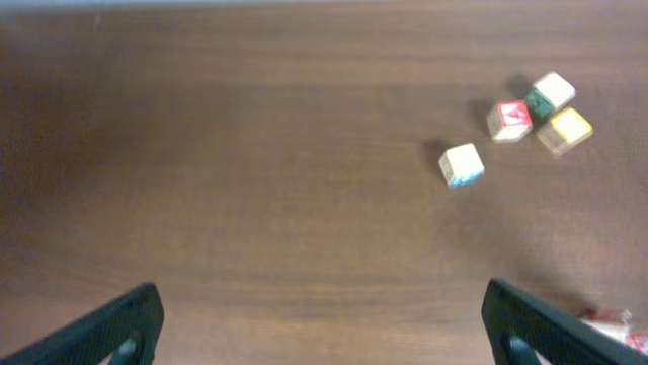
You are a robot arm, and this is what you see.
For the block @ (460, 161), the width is 1.5 inches.
